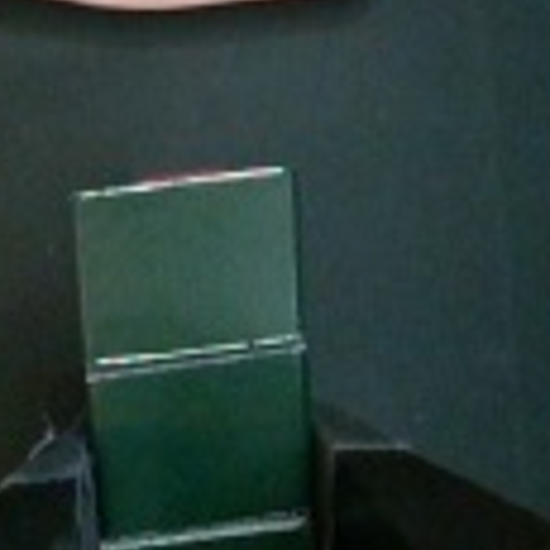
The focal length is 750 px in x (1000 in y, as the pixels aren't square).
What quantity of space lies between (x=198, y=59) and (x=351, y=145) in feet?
0.150

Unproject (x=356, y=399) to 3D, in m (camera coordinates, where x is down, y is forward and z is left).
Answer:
(0.026, 0.212, -0.022)

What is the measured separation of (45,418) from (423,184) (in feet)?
0.377

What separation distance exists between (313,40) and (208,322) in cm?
12.1

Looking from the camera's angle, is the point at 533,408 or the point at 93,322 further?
the point at 533,408

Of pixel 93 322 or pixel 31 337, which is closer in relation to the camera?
pixel 93 322

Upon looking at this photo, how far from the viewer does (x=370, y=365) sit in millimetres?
214

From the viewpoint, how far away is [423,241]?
0.717 feet

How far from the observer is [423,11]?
222 millimetres

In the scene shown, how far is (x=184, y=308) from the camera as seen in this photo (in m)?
0.106

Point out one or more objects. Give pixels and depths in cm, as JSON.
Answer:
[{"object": "sushi roll", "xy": [188, 275], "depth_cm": 10.6}]

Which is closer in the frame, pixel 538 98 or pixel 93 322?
pixel 93 322

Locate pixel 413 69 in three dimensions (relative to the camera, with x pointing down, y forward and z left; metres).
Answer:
(-0.042, 0.220, -0.038)

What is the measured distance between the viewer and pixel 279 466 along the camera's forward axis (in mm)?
109

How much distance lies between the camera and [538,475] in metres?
0.224

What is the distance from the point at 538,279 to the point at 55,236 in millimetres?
136

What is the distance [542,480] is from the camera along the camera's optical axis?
224 millimetres

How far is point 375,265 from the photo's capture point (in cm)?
21.5
